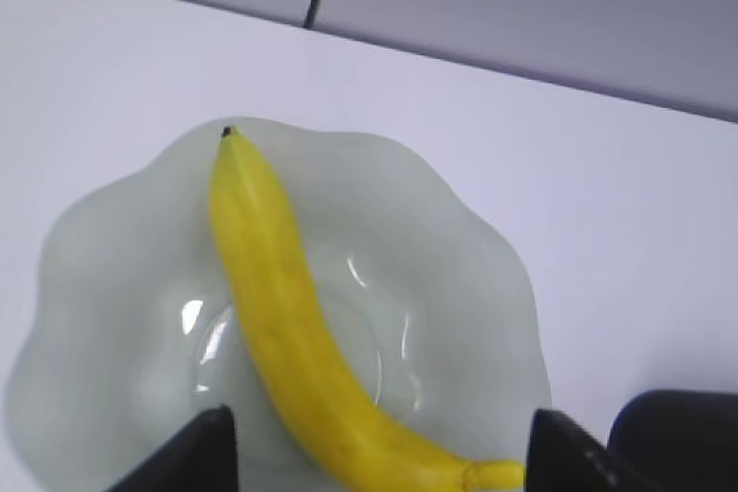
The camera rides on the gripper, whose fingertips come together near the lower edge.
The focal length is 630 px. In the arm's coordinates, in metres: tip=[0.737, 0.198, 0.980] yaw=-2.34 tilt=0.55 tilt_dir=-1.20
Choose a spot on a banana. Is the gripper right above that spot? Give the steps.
Banana: at (371, 452)
Where the gripper would land: (285, 410)
Error right in the image ≈ 0.034 m
Error up in the image ≈ -0.016 m
Image right, in the arm's axes = (cos(yaw), sin(yaw)) = (cos(-2.34), sin(-2.34)) = (-0.696, -0.718)
Image up, in the arm's axes = (-sin(yaw), cos(yaw)) = (0.718, -0.696)
Move = error right · image right + error up · image up = 0.034 · (-0.696, -0.718) + (-0.016) · (0.718, -0.696) = (-0.035, -0.013) m
Target = tip + move = (0.737, 0.198) + (-0.035, -0.013) = (0.702, 0.185) m
Length of the move = √((-0.035)² + (-0.013)²) = 0.037 m
Lined up (within 0.02 m)? 0.037 ≥ 0.02, so no
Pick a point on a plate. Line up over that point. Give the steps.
Plate: at (134, 347)
Where the gripper would land: (285, 410)
Error right in the image ≈ -0.065 m
Error up in the image ≈ 0.027 m
Image right, in the arm's axes = (cos(yaw), sin(yaw)) = (cos(-2.34), sin(-2.34)) = (-0.696, -0.718)
Image up, in the arm's axes = (-sin(yaw), cos(yaw)) = (0.718, -0.696)
Move = error right · image right + error up · image up = -0.065 · (-0.696, -0.718) + 0.027 · (0.718, -0.696) = (0.065, 0.028) m
Target = tip + move = (0.737, 0.198) + (0.065, 0.028) = (0.802, 0.226) m
Length of the move = √(0.065² + 0.028²) = 0.071 m
Lined up already (within 0.02 m)? 0.071 ≥ 0.02, so no
